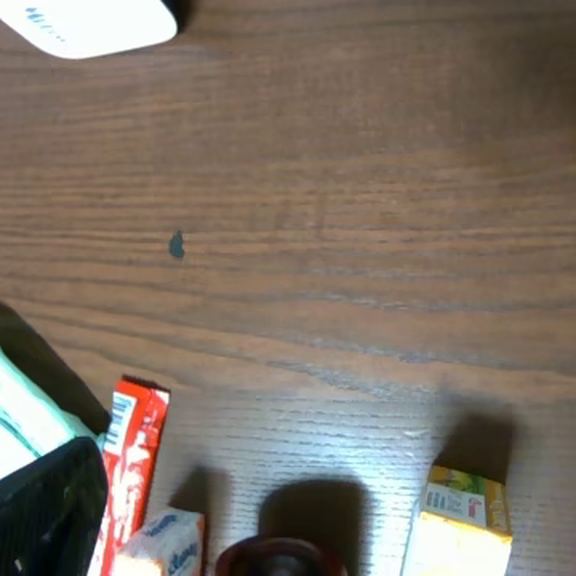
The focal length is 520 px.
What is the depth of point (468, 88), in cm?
26.1
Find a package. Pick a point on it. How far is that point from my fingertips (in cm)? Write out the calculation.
Where the fingertips would meet: pixel (352, 476), depth: about 9.5 cm
Package: pixel (460, 536), depth: about 20.9 cm
Forward = object depth - fingertip depth = 20.9 - 9.5 = 11.4 cm
Right of the fingertips: about 4.3 cm
Down from the fingertips: about 6.6 cm
Distance = sqrt(forward^2 + right^2 + down^2) = sqrt(11.4^2 + 4.3^2 + 6.6^2) = 13.9 cm
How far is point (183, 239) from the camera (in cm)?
29.5
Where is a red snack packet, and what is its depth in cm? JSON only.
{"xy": [140, 400], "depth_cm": 29.8}
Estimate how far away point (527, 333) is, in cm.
25.5
